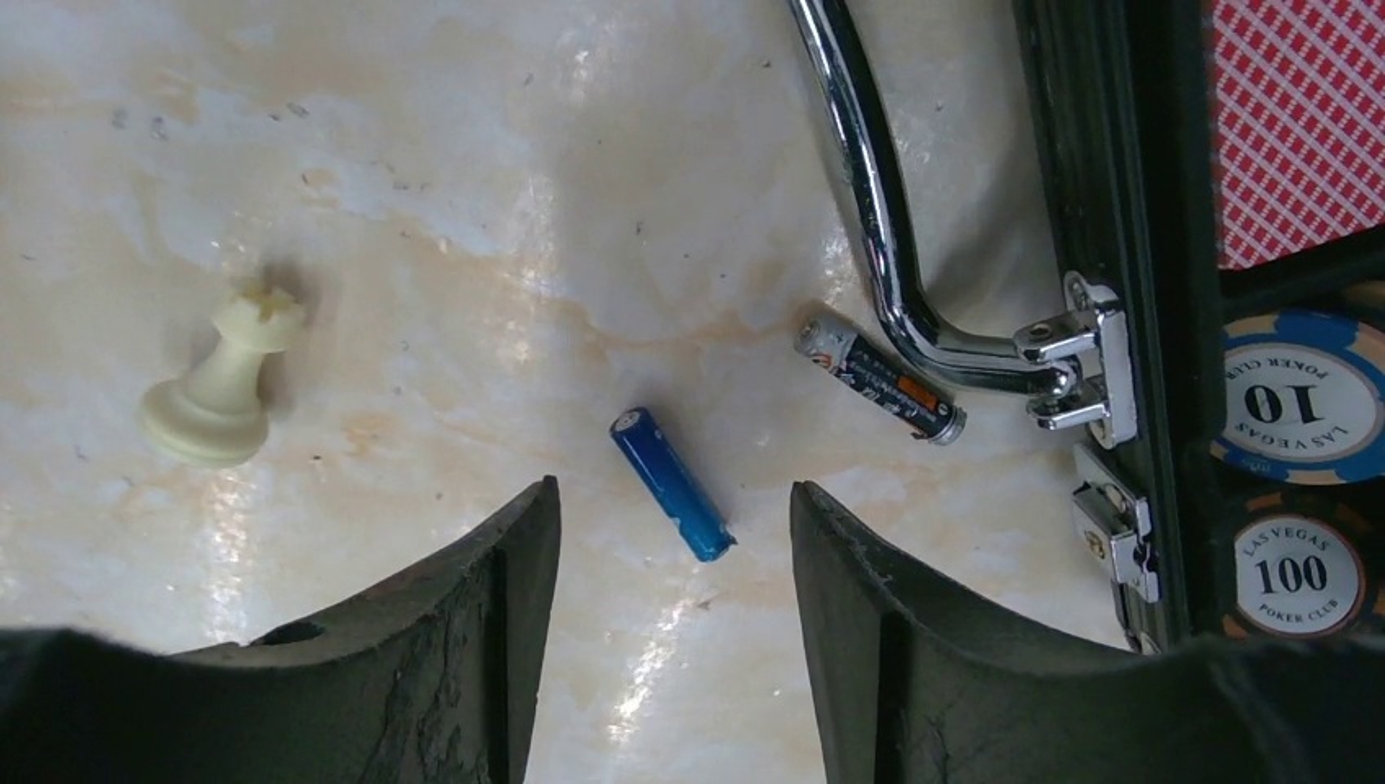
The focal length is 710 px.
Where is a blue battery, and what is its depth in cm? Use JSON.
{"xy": [672, 484], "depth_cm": 16.5}
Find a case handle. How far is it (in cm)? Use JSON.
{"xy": [866, 213], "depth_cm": 13.5}
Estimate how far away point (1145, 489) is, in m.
0.132
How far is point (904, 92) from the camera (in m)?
0.131
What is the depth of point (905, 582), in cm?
9.1
